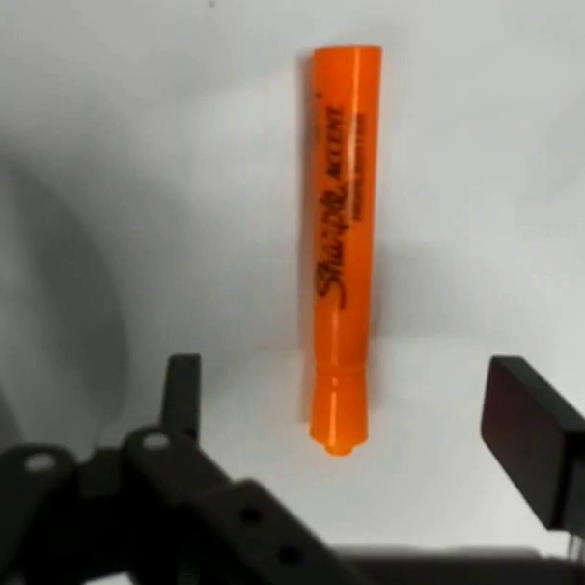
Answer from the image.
Prompt: What width must the gripper clear to close on the orange marker at pixel (347,245)? Use inches. Number only.
Response: 0.7

Prompt: Need the orange marker at pixel (347,245)'s length. Use inches. Number only.
Response: 4.7

Prompt: What depth would a depth sensor at the camera report for the orange marker at pixel (347,245)? Use inches. Number only.
Response: 7.8

